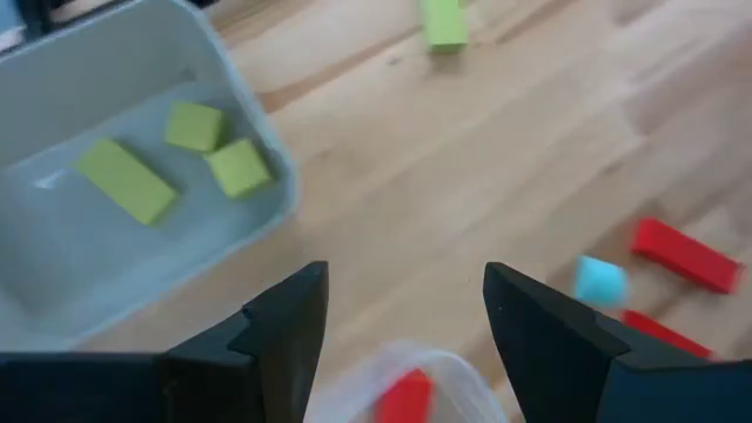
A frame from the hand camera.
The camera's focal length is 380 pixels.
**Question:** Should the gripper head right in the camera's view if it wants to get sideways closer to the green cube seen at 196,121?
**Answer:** no

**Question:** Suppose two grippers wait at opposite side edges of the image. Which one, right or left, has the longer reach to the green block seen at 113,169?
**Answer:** right

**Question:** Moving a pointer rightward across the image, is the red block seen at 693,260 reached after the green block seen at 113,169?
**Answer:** yes

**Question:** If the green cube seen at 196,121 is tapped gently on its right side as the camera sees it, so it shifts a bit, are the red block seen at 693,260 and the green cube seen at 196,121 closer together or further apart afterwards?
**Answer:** further apart

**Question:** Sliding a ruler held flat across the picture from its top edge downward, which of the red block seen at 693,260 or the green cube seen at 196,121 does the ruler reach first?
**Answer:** the green cube

